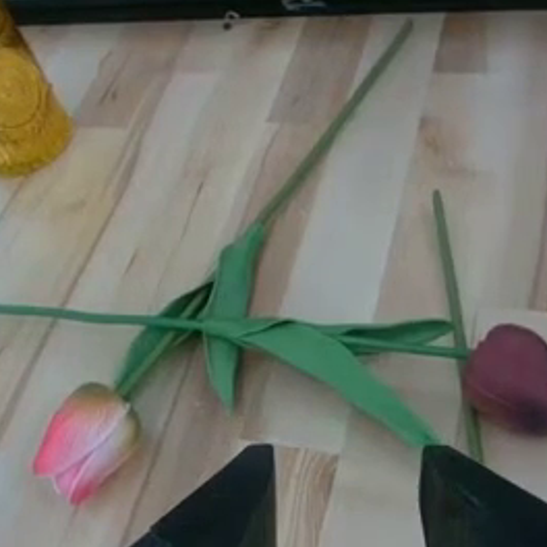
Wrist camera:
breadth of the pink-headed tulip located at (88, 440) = 4.2 centimeters
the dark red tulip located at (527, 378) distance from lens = 24.3 centimeters
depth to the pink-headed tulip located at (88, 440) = 26.4 centimeters
